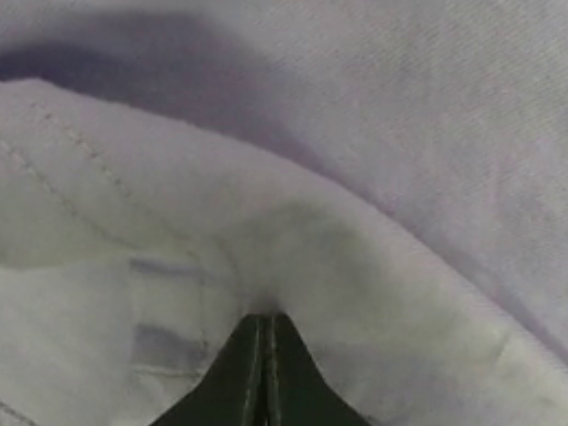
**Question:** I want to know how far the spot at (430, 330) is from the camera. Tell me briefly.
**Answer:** 14.0 cm or so.

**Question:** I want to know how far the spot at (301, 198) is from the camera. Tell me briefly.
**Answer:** 12.3 cm or so.

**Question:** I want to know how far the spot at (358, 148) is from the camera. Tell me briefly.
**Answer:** 13.6 cm or so.

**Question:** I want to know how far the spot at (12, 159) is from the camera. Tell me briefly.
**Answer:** 9.9 cm or so.

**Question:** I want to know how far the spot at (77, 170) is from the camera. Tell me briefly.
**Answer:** 10.3 cm or so.

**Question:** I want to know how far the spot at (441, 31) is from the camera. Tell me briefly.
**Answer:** 12.6 cm or so.

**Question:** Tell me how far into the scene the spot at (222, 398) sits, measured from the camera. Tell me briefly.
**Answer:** Depth: 10.3 cm.

